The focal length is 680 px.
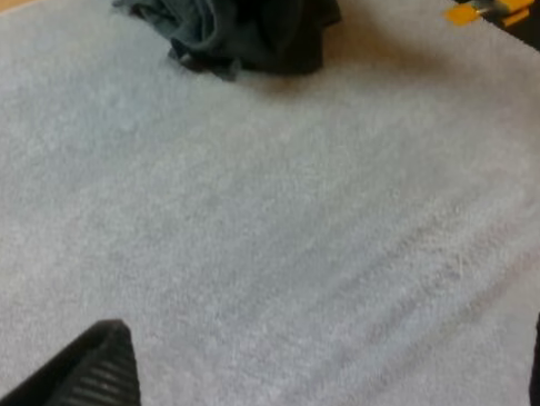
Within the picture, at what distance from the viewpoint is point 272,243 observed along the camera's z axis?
0.520 m

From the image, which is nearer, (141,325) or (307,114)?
(141,325)

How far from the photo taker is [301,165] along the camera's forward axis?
1.884 ft

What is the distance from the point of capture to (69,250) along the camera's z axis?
50.3cm

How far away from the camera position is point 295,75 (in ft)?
2.133

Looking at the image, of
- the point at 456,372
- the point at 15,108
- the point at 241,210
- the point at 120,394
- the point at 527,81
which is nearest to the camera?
the point at 120,394

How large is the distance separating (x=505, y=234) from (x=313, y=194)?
0.519 ft

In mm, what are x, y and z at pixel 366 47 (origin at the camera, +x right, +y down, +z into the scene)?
(98, -159, 687)

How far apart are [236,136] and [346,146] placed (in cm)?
9.7

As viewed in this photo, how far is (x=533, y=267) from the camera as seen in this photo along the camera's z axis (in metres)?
0.522

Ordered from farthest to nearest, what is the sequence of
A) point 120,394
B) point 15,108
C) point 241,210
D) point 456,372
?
point 15,108 > point 241,210 > point 456,372 > point 120,394

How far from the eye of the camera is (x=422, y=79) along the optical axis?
2.163 ft

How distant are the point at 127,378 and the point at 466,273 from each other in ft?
1.473

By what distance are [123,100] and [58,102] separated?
5.5 centimetres

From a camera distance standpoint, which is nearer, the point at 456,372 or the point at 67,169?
the point at 456,372

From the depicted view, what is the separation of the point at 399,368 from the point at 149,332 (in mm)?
171

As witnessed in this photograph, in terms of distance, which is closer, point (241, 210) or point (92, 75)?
point (241, 210)

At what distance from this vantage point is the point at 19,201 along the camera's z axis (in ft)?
1.736

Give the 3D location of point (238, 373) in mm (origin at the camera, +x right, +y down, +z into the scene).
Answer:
(-21, 112, 450)

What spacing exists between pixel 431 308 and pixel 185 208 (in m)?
0.204

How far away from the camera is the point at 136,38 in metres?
0.668

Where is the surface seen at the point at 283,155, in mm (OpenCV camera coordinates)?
(12, -41, 581)

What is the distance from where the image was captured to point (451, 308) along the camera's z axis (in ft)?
1.617
